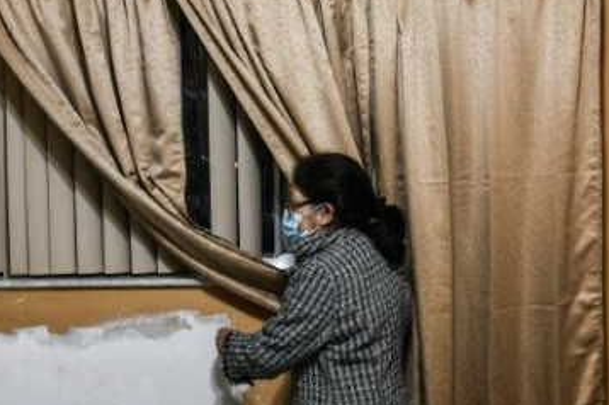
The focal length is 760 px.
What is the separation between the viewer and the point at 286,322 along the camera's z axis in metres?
1.88

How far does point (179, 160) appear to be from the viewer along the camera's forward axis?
2304 millimetres

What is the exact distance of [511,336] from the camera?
7.54 ft

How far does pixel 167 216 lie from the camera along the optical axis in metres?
2.28

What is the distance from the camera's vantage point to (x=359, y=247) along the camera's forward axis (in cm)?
193

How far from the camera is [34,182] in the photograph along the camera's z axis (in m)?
2.37

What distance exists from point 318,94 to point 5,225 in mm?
1068

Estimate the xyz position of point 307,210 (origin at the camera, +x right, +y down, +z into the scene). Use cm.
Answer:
(1, 2, 203)

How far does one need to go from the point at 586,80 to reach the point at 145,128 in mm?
1339

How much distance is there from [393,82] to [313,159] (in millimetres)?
418

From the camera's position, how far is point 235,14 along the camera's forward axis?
7.45ft

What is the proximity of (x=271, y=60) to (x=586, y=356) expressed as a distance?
131 cm

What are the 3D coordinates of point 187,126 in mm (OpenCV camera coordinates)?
(-366, -237, 2408)

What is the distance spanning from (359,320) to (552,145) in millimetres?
866

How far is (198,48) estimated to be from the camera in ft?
7.88

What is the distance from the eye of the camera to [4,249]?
2.40 m

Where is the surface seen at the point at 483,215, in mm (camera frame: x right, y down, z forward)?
(546, 40, 2298)

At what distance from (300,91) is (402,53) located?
320 mm
